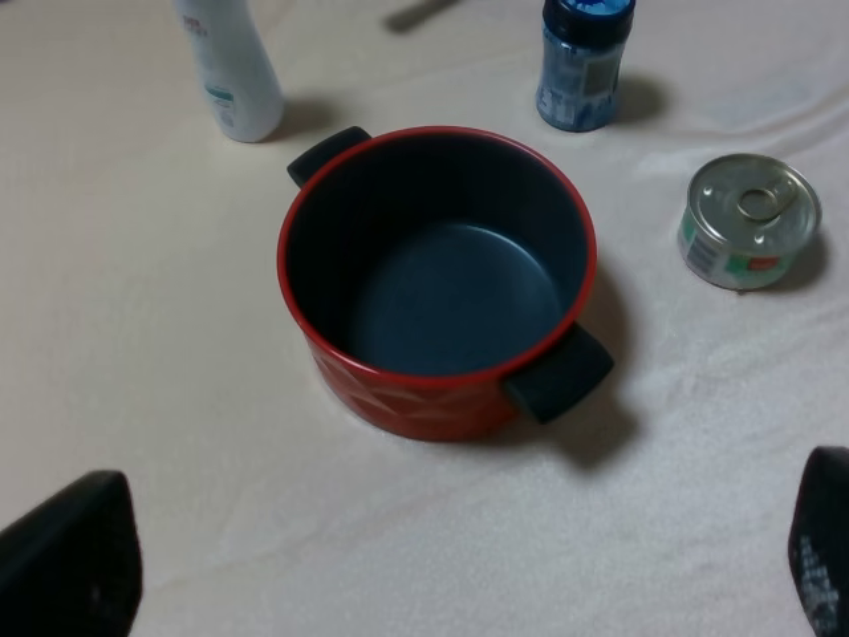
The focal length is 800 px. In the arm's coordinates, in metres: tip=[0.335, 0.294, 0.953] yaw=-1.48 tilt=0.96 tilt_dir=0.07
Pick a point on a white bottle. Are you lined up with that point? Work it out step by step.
White bottle: pixel (240, 86)
Spot straight below the gripper: below the image
Error right in the image ≈ -0.103 m
Error up in the image ≈ 0.315 m
Image right, in the arm's axes = (cos(yaw), sin(yaw)) = (cos(-1.48), sin(-1.48)) = (0.091, -0.996)
Image up, in the arm's axes = (-sin(yaw), cos(yaw)) = (0.996, 0.091)
Move = error right × image right + error up × image up = -0.103 × (0.091, -0.996) + 0.315 × (0.996, 0.091) = (0.304, 0.131) m
Target = tip + move = (0.335, 0.294) + (0.304, 0.131) = (0.639, 0.425) m
Length of the move = √(0.304² + 0.131²) = 0.331 m
Lined up (within 0.02 m)? 0.331 ≥ 0.02, so no
